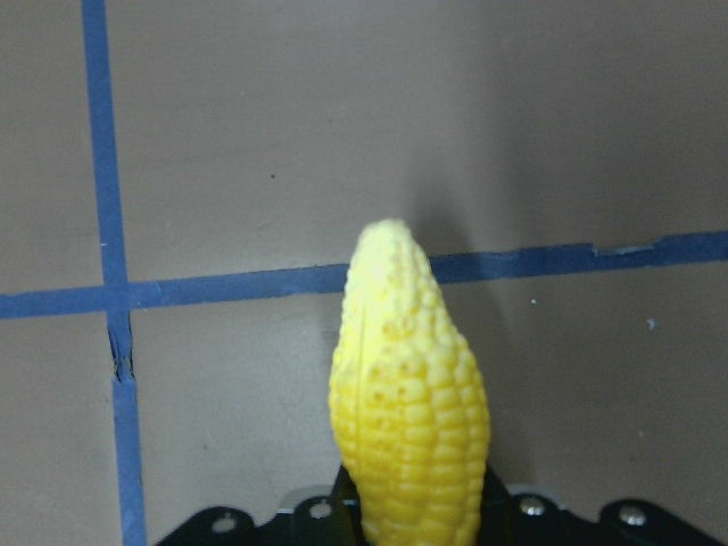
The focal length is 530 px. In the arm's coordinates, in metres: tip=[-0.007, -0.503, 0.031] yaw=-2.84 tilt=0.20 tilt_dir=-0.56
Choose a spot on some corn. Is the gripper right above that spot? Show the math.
Corn: pixel (411, 421)
Going straight down, the gripper lands at: (407, 463)
Offset right in the picture ≈ 0.002 m
Offset up in the picture ≈ 0.020 m
Picture right, in the arm's axes = (cos(yaw), sin(yaw)) = (cos(-2.84), sin(-2.84)) = (-0.955, -0.297)
Picture up, in the arm's axes = (-sin(yaw), cos(yaw)) = (0.297, -0.955)
Move = offset right · picture right + offset up · picture up = 0.002 · (-0.955, -0.297) + 0.020 · (0.297, -0.955) = (0.004, -0.020) m
New position = tip + move = (-0.007, -0.503) + (0.004, -0.020) = (-0.003, -0.523) m
Distance to move = √(0.004² + (-0.020)²) = 0.02040 m
Lined up (within 0.02 m)? 0.02040 ≥ 0.02, so no
